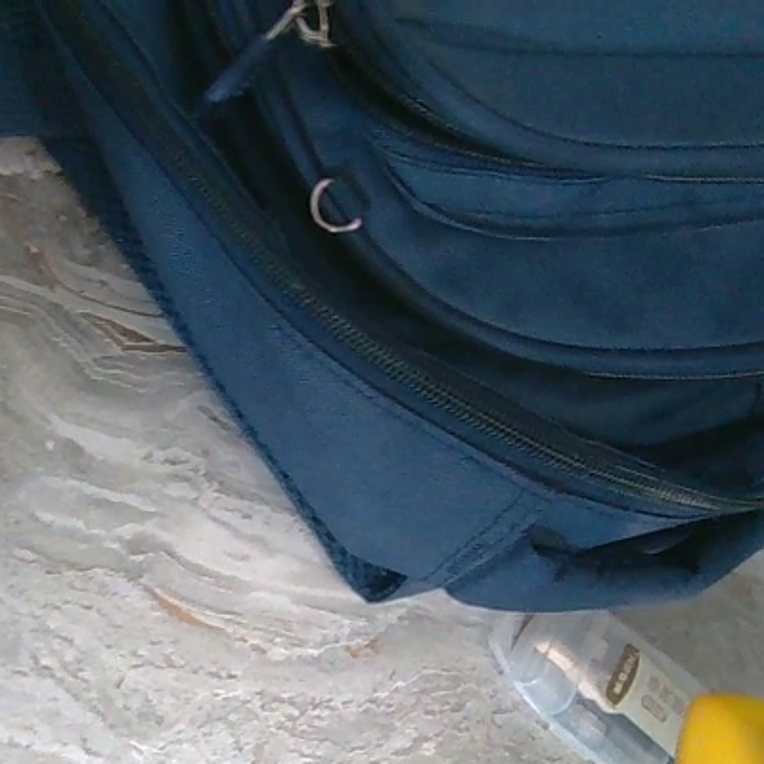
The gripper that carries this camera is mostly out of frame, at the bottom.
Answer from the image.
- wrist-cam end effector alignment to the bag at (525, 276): Right 5 cm / up 3 cm
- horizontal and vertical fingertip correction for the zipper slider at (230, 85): Left 2 cm / up 8 cm
